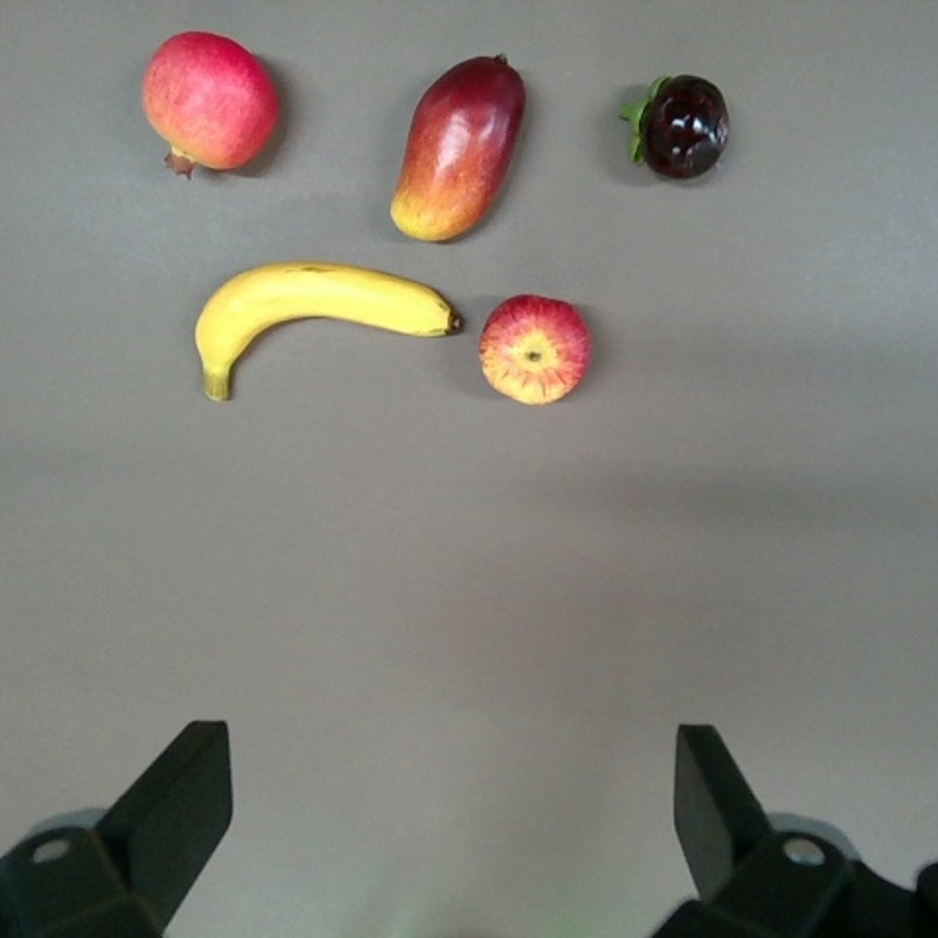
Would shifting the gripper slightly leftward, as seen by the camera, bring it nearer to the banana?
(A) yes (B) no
A
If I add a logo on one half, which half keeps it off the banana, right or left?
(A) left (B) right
B
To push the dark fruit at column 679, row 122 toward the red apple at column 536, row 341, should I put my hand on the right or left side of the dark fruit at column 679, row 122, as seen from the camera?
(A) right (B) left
A
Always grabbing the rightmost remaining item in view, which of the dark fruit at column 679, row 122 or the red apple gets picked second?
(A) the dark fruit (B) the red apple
B
